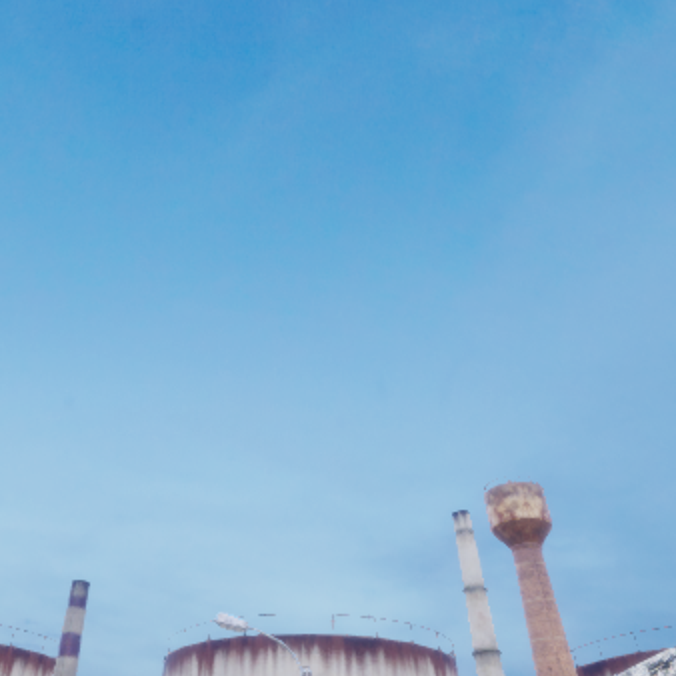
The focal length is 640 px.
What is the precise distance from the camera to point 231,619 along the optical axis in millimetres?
16809

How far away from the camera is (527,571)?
3253 inches

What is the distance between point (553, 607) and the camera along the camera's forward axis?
8000 centimetres

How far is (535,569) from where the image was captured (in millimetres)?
82533
